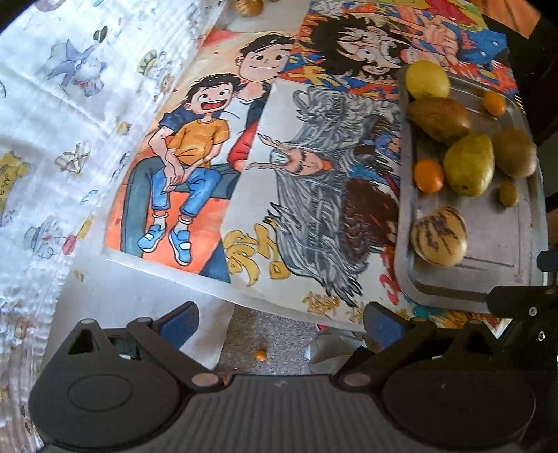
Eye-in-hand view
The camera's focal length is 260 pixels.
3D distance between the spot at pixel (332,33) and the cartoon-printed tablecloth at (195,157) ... 11.0 inches
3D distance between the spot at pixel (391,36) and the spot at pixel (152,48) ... 13.3 inches
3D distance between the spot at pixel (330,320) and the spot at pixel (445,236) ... 4.6 inches
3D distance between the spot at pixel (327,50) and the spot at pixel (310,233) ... 10.5 inches
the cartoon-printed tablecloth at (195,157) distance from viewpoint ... 10.6 inches
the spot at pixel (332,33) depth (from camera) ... 11.4 inches
